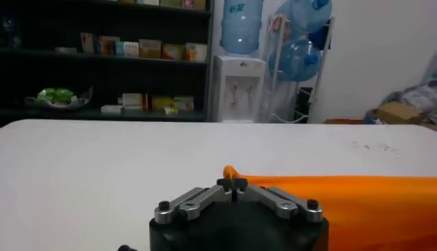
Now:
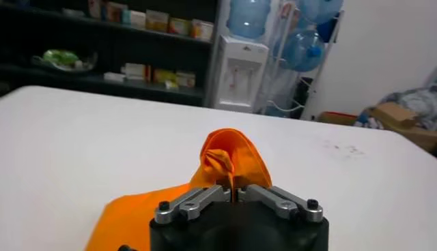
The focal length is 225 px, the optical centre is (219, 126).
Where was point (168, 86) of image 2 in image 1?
[168, 112]
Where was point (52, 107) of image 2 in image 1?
[46, 138]
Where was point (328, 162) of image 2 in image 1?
[364, 164]
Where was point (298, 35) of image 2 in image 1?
[292, 45]
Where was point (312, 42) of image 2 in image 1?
[307, 50]
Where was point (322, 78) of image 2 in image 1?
[321, 87]
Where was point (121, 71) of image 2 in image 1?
[118, 103]
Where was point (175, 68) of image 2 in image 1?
[173, 93]
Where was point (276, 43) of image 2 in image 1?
[271, 56]
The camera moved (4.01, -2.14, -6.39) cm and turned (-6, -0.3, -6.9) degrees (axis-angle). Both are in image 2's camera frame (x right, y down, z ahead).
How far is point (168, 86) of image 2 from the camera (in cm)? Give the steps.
Match in image 1: (168, 112)
Lens distortion: small
With the camera's turn undone = (168, 112) rotated by (6, 0.3, 6.9) degrees = (172, 82)
Parallax in x = 172 - 168 = 4 px, too small to triangulate
Depth by eye ≈ 163.5 cm
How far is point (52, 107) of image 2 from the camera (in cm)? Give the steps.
Match in image 1: (46, 138)
Lens distortion: small
With the camera's turn undone = (46, 138) rotated by (6, 0.3, 6.9) degrees = (48, 94)
Parallax in y = 94 - 107 = -13 px
Pixels from centre = 94 - 126 = -32 px
Depth = (focal length * move down - pixels from centre * move ahead) / parallax = (225 * (-2.14) - (-32) * (-6.39)) / (-13) = (-481.5 - 204.48) / (-13) = -685.98 / (-13) = 52.8 cm
